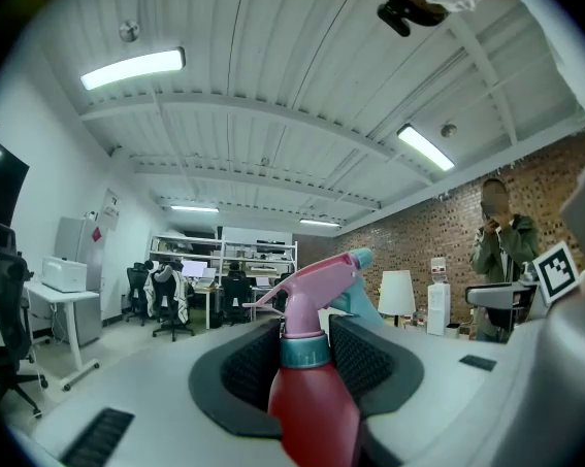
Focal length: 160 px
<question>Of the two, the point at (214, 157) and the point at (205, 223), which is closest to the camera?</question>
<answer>The point at (214, 157), it seems.</answer>
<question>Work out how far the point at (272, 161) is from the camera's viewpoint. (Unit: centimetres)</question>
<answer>Around 244 cm.</answer>
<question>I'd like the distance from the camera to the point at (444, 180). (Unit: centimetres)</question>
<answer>Somewhere near 203 cm.</answer>
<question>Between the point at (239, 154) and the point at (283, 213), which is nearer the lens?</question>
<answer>Closer: the point at (239, 154)</answer>
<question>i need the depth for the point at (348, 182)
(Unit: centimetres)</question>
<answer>Looks like 290 cm.</answer>
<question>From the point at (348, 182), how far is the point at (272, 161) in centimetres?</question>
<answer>It's about 150 cm.</answer>
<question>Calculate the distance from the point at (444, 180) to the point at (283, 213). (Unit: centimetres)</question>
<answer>roughly 379 cm</answer>
